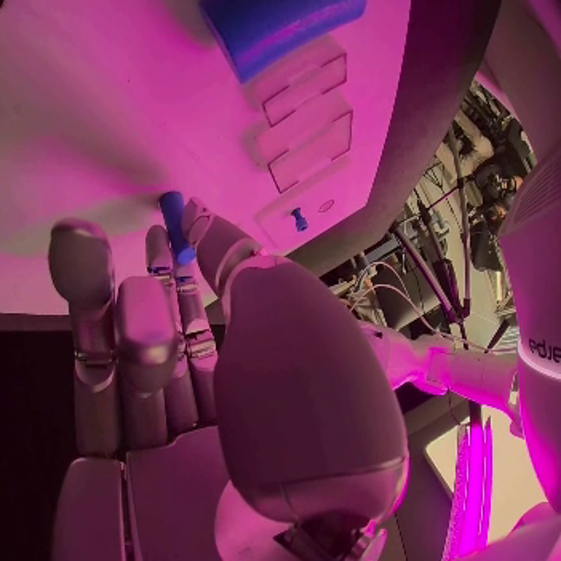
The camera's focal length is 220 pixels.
1. Find a peg and give the pixel.
<171, 218>
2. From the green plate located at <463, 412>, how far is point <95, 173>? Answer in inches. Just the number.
Not found
3. How long would a straight line from point <318, 178> to point <307, 211> be? Answer in inches. Just the number.
2.1
4. How far apart are the board located at <67, 107> and point <235, 122> in real space, point to point? Answer in inches. Just the number.
3.7
5. Give the 3D distance separating point <136, 176> and point <123, 131>. Answer in inches. Just the number.
1.2
